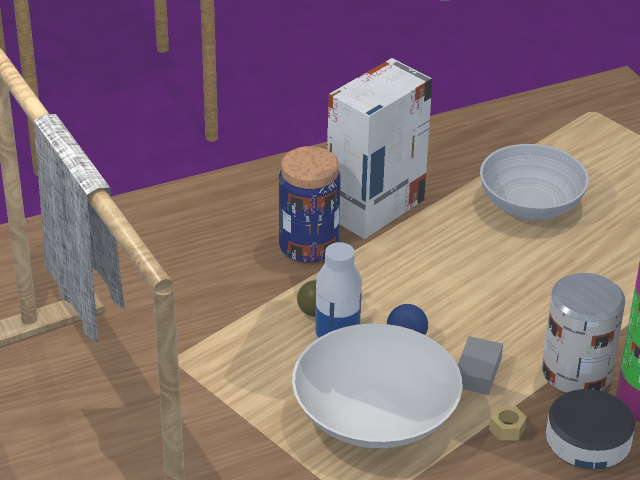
### Where along the depth axis is the bowl at 533,181, counting from the camera? I need it in m. Tell me briefly.
Depth: 1.98 m.

### Where along the depth axis is the jar at 308,203, counting from the camera? I need it in m. Tell me briefly.
Depth: 1.80 m.

### Where along the depth axis is the bottle at 338,290, counting from the camera? I need it in m. Tell me briefly.
Depth: 1.69 m.

### Where along the depth axis is pixel 57,324, counting from the camera? I need it in m. Tell me briefly.
Depth: 1.76 m.

